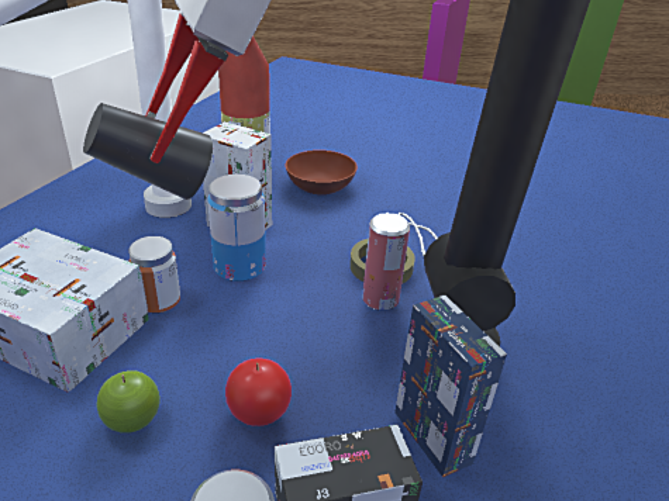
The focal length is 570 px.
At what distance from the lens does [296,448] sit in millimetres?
529

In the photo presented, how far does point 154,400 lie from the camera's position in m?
0.61

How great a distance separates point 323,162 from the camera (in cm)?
113.9

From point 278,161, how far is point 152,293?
518 mm

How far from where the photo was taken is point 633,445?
0.65 meters

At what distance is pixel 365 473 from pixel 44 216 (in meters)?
0.76

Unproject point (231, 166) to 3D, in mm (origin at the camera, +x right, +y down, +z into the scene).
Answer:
(-160, -130, 873)

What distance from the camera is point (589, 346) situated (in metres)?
0.78

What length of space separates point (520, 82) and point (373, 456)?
36.7 centimetres

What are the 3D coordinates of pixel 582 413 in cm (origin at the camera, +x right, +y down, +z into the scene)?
(28.8, 19.0, 68.4)

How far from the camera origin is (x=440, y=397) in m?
0.57

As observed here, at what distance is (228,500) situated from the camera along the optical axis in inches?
17.05

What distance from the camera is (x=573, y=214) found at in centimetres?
106.4

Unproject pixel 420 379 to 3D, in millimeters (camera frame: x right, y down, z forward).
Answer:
(88, 133, 593)

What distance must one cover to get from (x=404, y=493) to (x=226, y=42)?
0.42m

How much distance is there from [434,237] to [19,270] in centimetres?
63.4

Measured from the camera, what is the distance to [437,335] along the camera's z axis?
545 millimetres
